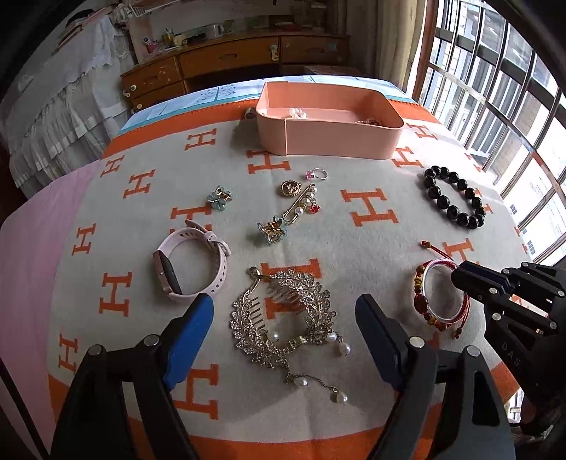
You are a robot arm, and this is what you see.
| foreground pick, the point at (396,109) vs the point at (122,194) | the point at (122,194) |
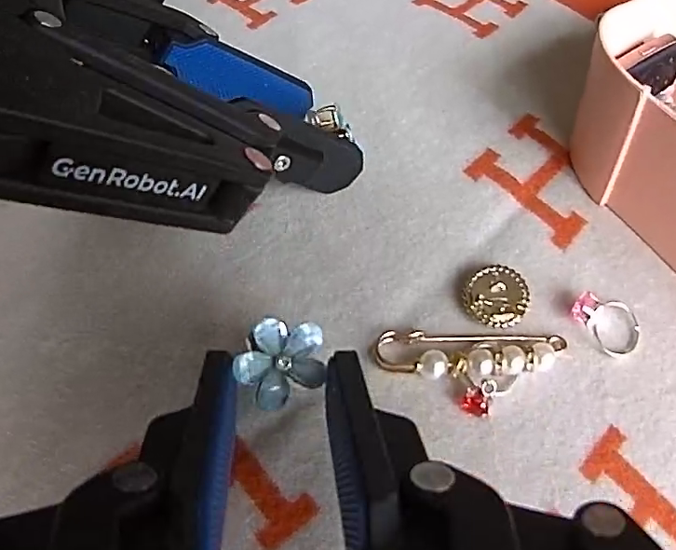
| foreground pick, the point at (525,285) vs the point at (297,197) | the point at (525,285) |
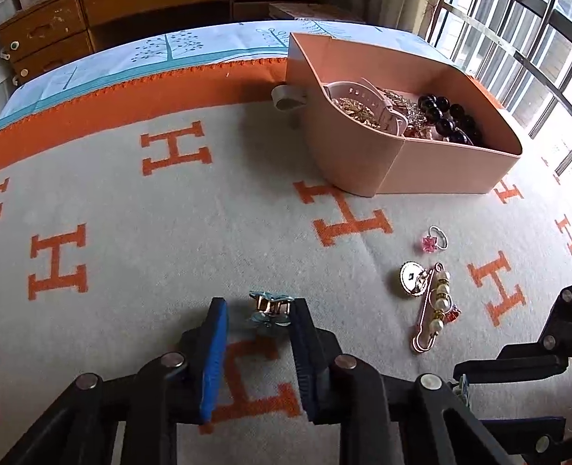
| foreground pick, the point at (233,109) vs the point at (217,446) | the point at (217,446) |
